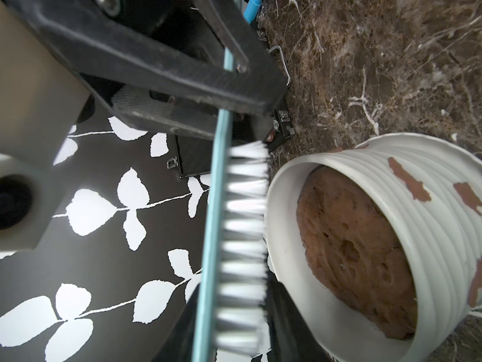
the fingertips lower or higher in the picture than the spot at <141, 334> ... higher
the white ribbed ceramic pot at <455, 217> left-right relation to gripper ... right
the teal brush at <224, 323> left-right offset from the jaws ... left 5 millimetres
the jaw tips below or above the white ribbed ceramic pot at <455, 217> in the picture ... below
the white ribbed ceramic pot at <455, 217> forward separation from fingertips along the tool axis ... 66 millimetres
